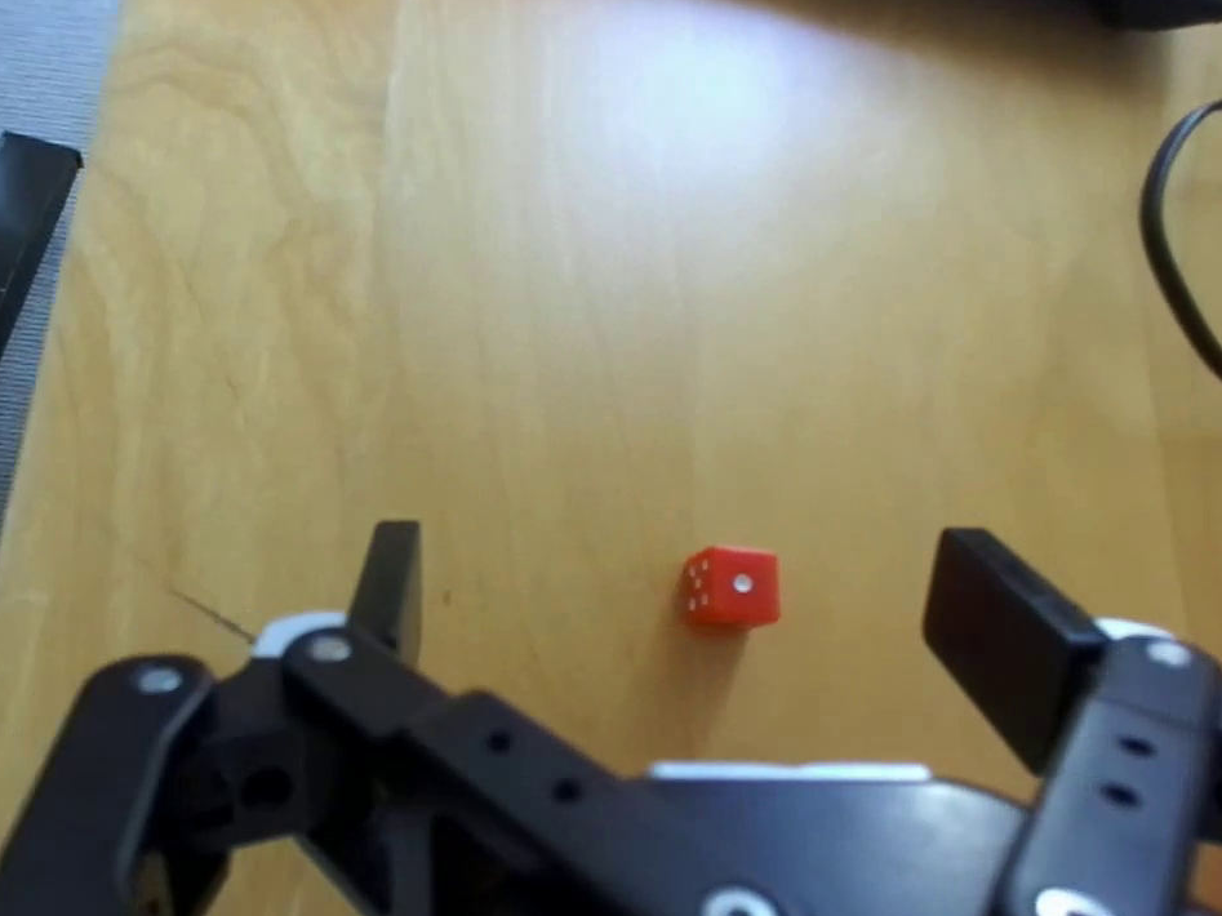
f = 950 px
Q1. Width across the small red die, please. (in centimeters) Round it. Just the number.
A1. 2

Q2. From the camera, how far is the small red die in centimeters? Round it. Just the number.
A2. 20

